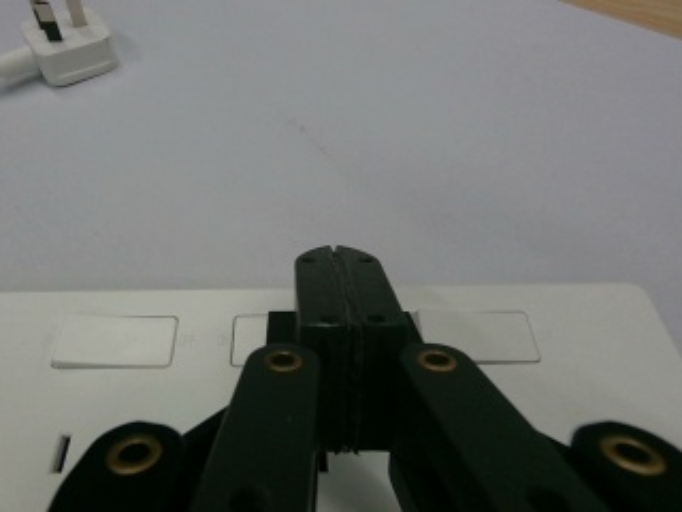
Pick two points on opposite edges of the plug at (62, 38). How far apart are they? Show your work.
Actual span: about 3.4 cm
Edge pixels: (32, 48), (103, 25)
Span in the image = sqrt((103 - 32)^2 + (48 - 25)^2) = 75 px
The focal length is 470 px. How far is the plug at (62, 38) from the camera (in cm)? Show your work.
Distance = focal length * actual span / span in the image = 470 * 3.4 / 75 = 21.3 cm
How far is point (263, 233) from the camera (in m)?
0.164
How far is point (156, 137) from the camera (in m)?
0.196
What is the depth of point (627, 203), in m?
0.168
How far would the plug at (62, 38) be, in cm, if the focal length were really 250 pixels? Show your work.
Distance = focal length * actual span / span in the image = 250 * 3.4 / 75 = 11.3 cm
